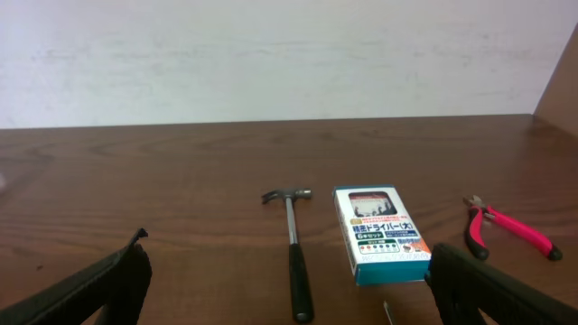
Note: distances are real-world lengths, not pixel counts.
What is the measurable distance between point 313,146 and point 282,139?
0.064 metres

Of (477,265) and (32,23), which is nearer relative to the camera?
(477,265)

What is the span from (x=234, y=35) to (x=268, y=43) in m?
0.063

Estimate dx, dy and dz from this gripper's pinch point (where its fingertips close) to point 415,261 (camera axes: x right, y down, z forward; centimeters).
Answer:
(12.2, 5.9, 17.9)

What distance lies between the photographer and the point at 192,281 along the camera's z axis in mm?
286

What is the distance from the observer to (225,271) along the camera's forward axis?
295 mm

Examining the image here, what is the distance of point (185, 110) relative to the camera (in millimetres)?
602

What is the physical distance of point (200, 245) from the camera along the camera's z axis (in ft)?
1.070

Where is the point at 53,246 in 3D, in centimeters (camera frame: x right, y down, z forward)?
(-26.2, 9.7, 32.7)

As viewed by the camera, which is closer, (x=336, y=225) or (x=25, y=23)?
(x=336, y=225)

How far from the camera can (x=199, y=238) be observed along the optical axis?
1.096 ft

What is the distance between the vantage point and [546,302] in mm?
62

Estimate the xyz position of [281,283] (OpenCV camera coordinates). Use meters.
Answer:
(-0.005, 0.118, 0.282)

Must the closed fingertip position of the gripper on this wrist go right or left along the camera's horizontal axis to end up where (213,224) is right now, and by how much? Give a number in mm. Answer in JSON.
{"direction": "left", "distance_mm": 88}

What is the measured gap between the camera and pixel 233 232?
1.121ft

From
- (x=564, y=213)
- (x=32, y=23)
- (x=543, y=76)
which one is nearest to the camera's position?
(x=564, y=213)

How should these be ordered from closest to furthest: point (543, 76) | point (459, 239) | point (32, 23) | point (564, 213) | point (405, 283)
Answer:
point (405, 283)
point (459, 239)
point (564, 213)
point (32, 23)
point (543, 76)

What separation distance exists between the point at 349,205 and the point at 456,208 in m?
0.144

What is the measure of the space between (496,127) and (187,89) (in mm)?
617

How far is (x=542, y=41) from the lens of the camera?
552mm

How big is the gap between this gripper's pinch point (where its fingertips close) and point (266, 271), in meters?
0.215

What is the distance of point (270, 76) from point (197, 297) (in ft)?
1.379

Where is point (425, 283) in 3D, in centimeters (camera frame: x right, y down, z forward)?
(13.3, 11.8, 27.8)

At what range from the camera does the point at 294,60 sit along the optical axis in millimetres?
554

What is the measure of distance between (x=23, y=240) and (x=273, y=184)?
30.4 centimetres

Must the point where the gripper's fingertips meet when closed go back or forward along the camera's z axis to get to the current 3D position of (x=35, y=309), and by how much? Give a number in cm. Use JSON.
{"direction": "back", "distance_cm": 3.9}
